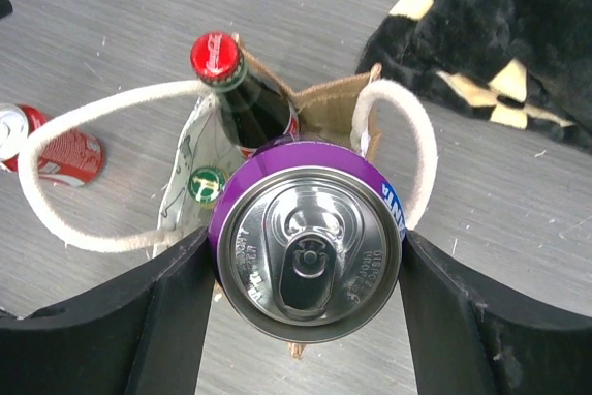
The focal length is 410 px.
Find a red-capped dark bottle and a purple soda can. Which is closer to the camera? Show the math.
Red-capped dark bottle: at (257, 114), depth ≈ 27.3 cm
Purple soda can: at (308, 225), depth ≈ 11.8 cm
Comparison: 11.8 < 27.3
Closer: purple soda can
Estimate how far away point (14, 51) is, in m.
0.508
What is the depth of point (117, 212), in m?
0.462
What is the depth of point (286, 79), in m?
0.471
